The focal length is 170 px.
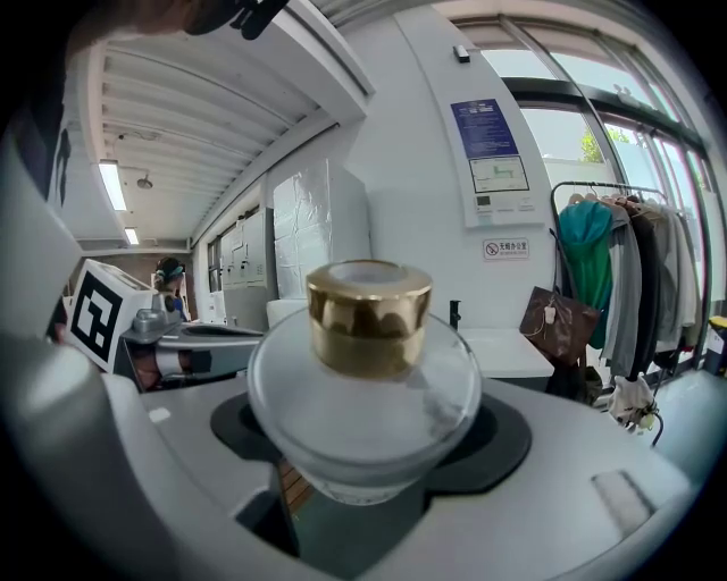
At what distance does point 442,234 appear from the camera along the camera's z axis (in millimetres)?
872

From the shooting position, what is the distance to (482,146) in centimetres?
67.0

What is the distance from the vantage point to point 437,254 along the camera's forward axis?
0.893m

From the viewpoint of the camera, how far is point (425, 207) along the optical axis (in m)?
0.895

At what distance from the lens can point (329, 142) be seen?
3.887 feet

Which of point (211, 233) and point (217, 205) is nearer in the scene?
point (217, 205)

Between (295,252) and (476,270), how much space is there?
0.933 metres

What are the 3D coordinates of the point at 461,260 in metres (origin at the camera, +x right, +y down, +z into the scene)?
(0.510, -0.145, 0.839)

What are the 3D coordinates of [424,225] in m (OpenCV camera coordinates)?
(0.329, -0.353, 0.909)

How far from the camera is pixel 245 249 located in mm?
1033

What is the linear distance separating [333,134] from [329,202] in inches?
41.61

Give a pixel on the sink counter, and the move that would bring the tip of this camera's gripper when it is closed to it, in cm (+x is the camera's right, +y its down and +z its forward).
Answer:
(500, 350), offset (55.5, 20.2, 46.6)

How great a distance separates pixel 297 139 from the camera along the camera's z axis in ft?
4.166

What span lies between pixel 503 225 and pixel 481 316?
483 mm

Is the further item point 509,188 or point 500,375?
point 509,188

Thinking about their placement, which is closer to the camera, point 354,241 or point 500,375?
point 500,375

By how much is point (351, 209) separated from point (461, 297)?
0.748m

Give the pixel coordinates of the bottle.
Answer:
(367, 386)

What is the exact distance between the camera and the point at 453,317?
783 millimetres
